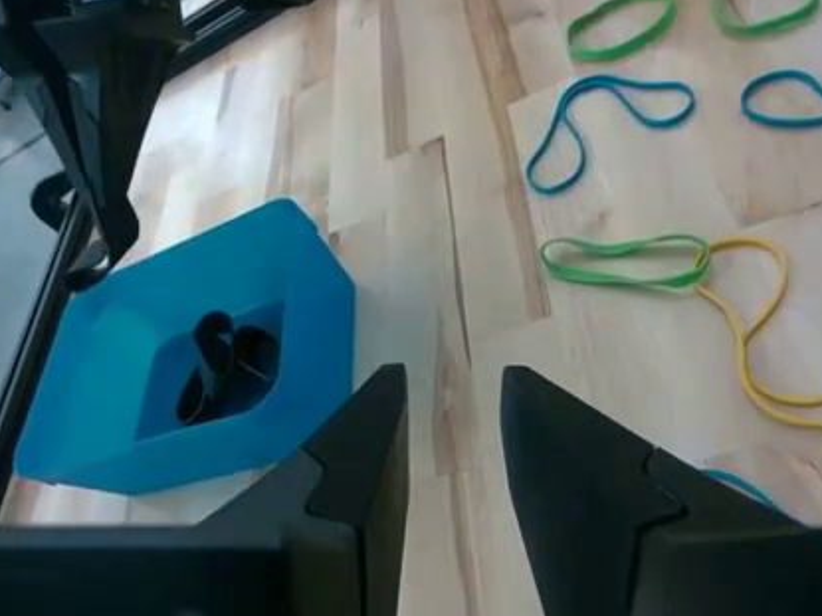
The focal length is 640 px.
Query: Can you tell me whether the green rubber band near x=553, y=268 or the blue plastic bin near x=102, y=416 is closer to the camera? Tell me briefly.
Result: the green rubber band
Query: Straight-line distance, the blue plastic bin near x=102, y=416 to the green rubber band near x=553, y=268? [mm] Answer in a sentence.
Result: I get 287 millimeters.
